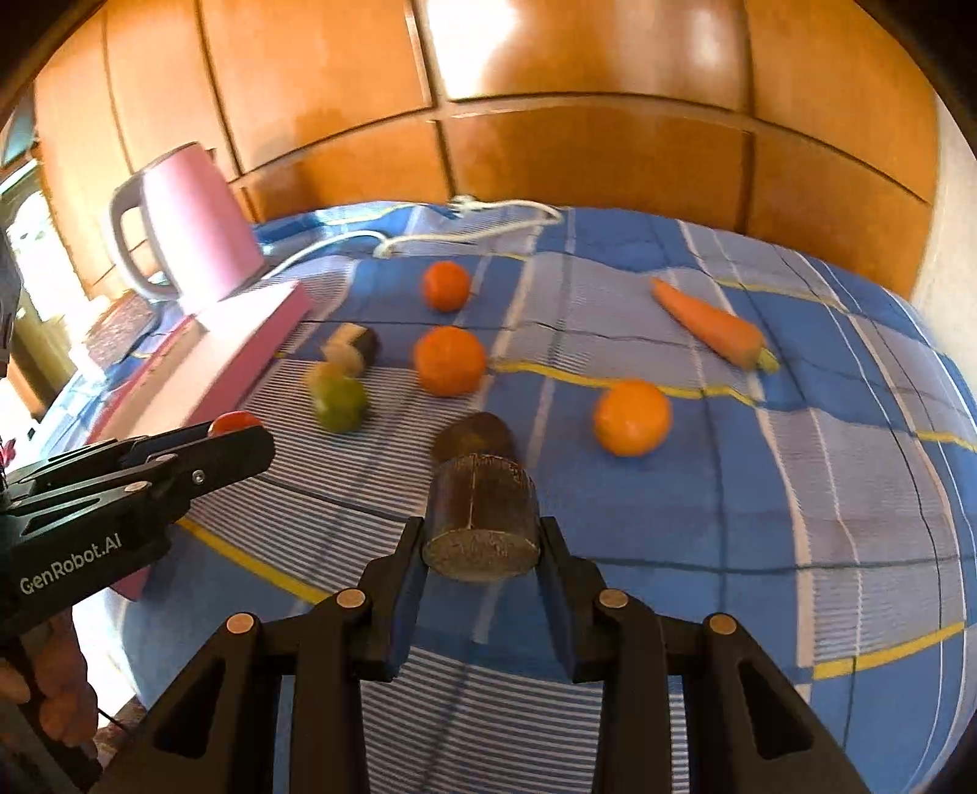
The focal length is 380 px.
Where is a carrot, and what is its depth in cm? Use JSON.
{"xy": [737, 340], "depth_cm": 19.0}
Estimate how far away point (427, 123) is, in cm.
36.5
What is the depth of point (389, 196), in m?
0.456
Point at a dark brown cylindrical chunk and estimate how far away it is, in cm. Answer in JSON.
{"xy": [483, 508], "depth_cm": 10.0}
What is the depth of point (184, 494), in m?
0.085
